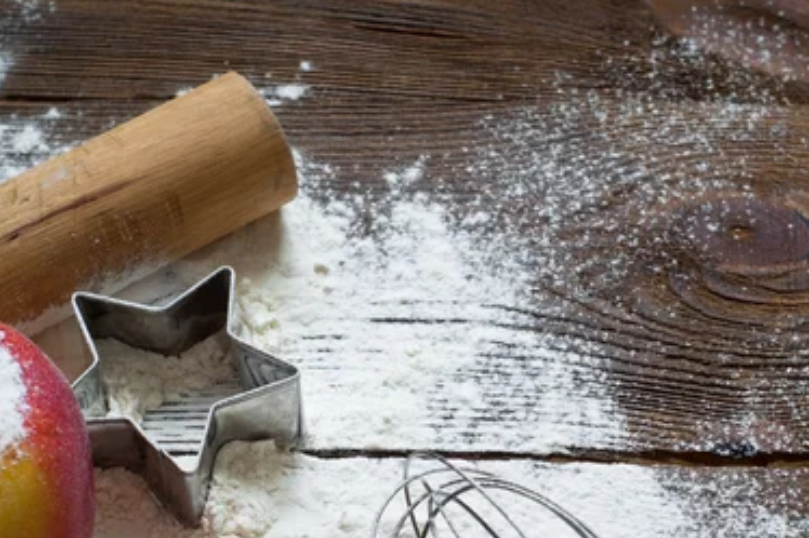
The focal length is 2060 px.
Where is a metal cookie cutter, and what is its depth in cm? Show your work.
Pixel: (193, 415)
Edges: (98, 294), (219, 450)
Span in the image = √((219 - 98)² + (450 - 294)²) = 197 px
Physical span ≈ 4.6 cm
Depth = focal length · physical span / span in the image = 2060 · 4.6 / 197 = 48.1 cm
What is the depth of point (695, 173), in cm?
53.2
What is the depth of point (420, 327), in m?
0.507
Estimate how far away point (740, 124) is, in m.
0.541
